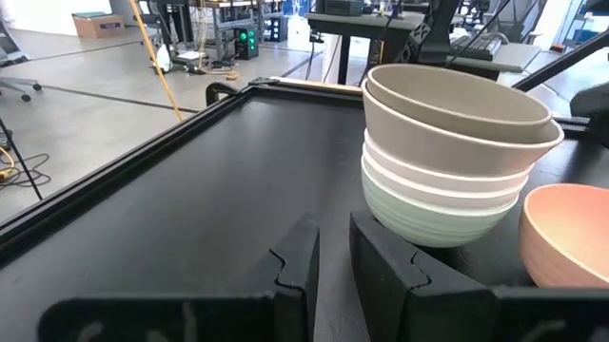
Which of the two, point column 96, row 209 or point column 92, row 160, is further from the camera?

point column 92, row 160

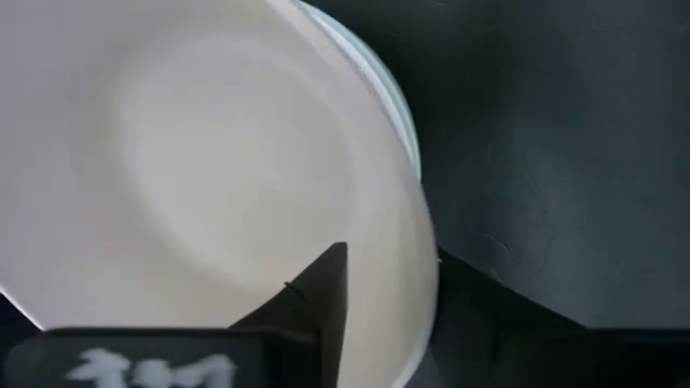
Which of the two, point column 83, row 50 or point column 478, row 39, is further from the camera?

point column 478, row 39

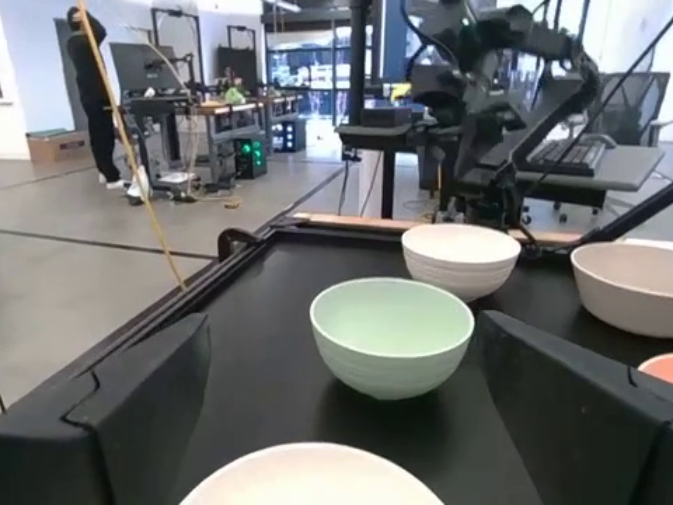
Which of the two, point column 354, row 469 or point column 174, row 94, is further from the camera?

point column 174, row 94

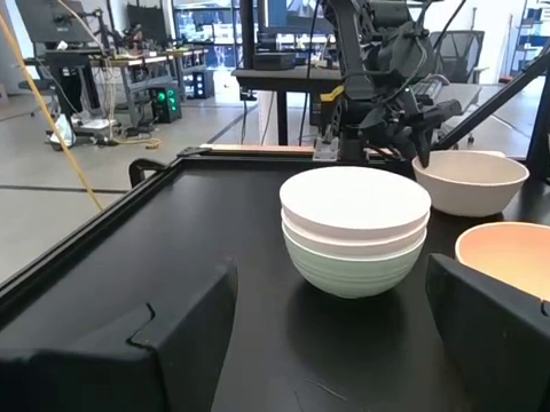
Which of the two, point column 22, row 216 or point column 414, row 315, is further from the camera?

point column 22, row 216

